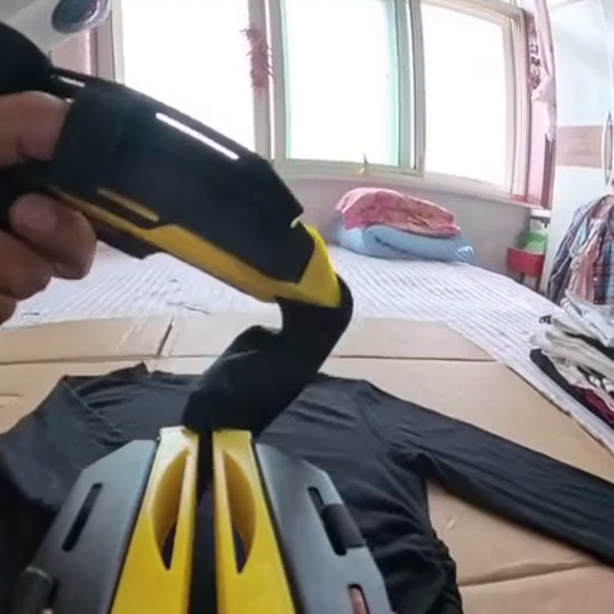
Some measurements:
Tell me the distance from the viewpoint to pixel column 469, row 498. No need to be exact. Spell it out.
Forty-seven centimetres.
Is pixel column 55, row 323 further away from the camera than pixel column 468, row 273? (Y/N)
N.
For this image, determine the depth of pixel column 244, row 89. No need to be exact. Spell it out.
Three hundred fourteen centimetres.
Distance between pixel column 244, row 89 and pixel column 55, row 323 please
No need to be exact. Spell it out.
Two hundred seventy-four centimetres.
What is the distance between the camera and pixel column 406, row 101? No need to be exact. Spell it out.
Three hundred thirty-eight centimetres.
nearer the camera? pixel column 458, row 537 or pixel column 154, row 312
Pixel column 458, row 537.
